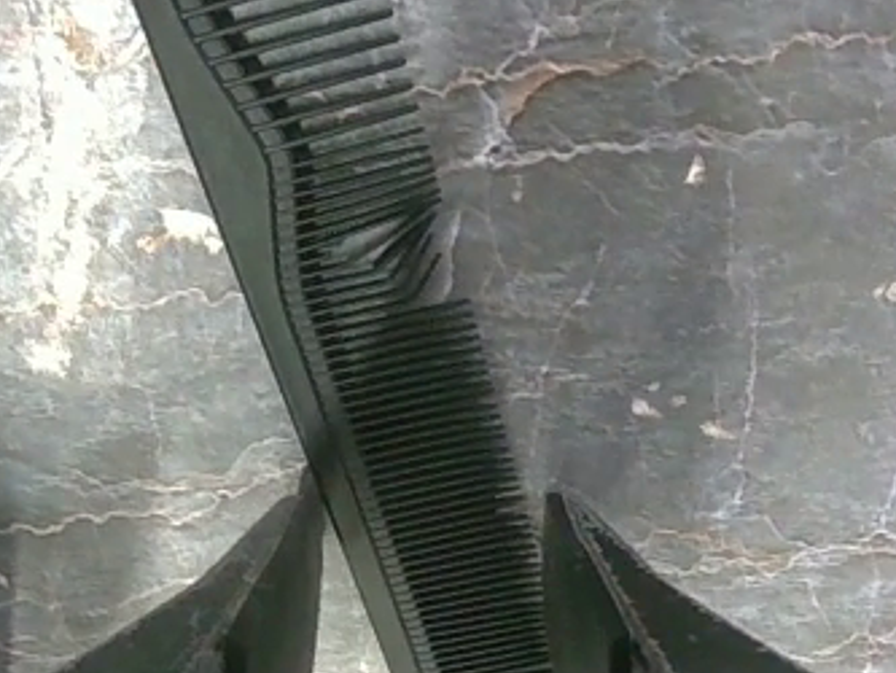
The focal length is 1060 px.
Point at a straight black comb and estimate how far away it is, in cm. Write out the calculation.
Position in the image: (297, 130)
Edges: (223, 231), (432, 154)
Size in pixels = √((432 - 223)² + (231 - 154)²) = 223 px
Physical size ≈ 2.8 cm
Depth = focal length · physical size / size in pixels = 1060 · 2.8 / 223 = 13.3 cm
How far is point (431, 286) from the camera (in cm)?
13.6
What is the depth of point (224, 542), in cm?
15.6
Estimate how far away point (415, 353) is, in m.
0.140
